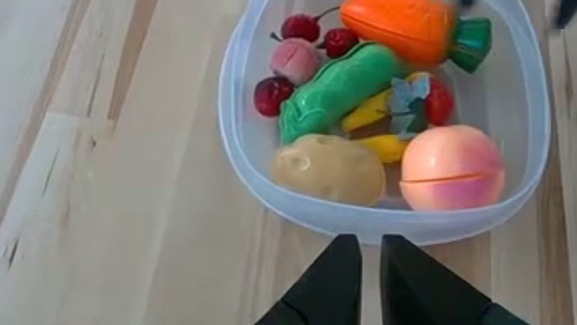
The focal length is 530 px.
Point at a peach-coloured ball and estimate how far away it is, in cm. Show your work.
Position in the image: (296, 59)
Endpoints: (276, 49), (316, 72)
Size in pixels = sqrt((316 - 276)^2 + (72 - 49)^2) = 46 px
Physical size: about 2.7 cm
Depth = focal length * physical size / size in pixels = 530 * 2.7 / 46 = 31.1 cm
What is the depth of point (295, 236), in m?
0.29
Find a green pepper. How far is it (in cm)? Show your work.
Position in the image: (353, 77)
Endpoints: (280, 132), (390, 51)
Size in pixels = sqrt((390 - 280)^2 + (132 - 51)^2) = 137 px
Physical size: about 7.9 cm
Depth = focal length * physical size / size in pixels = 530 * 7.9 / 137 = 30.6 cm
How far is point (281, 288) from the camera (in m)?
0.28
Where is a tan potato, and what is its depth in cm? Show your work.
Position in the image: (329, 166)
Endpoints: (276, 154), (383, 181)
Size in pixels = sqrt((383 - 276)^2 + (181 - 154)^2) = 110 px
Physical size: about 6.0 cm
Depth = focal length * physical size / size in pixels = 530 * 6.0 / 110 = 28.9 cm
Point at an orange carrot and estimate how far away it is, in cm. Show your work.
Position in the image: (408, 21)
Endpoints: (341, 21), (490, 40)
Size in pixels = sqrt((490 - 341)^2 + (40 - 21)^2) = 150 px
Physical size: about 8.9 cm
Depth = focal length * physical size / size in pixels = 530 * 8.9 / 150 = 31.4 cm
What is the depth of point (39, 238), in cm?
28.2
